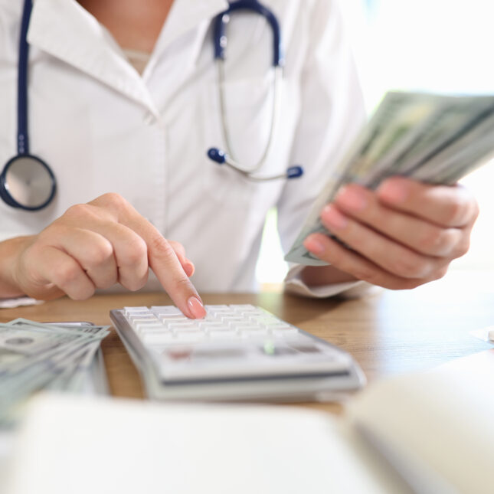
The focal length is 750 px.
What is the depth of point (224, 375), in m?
0.434
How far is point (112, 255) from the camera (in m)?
0.581
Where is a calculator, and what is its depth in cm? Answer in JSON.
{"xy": [232, 357], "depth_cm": 45.4}
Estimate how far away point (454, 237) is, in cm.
60.5
